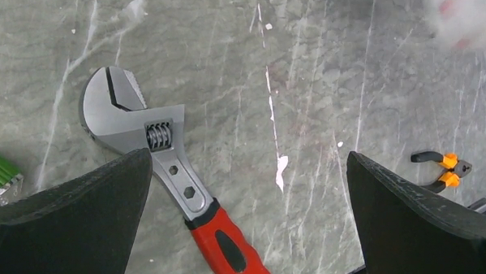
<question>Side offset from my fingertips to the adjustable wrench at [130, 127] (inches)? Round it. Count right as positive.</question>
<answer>-3</answer>
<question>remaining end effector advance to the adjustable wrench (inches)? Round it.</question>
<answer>2</answer>
